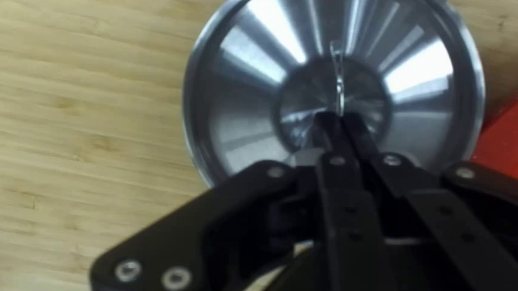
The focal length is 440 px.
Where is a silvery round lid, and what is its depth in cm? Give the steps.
Location: (338, 36)
Endpoints: (185, 75), (478, 57)
Size in pixels = √((478 - 185)² + (75 - 57)²) = 294 px
Real size ≈ 11.9 cm
Depth = focal length · real size / size in pixels = 440 · 11.9 / 294 = 17.8 cm
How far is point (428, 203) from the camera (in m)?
0.10
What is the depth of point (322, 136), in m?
0.15
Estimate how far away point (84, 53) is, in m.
0.20
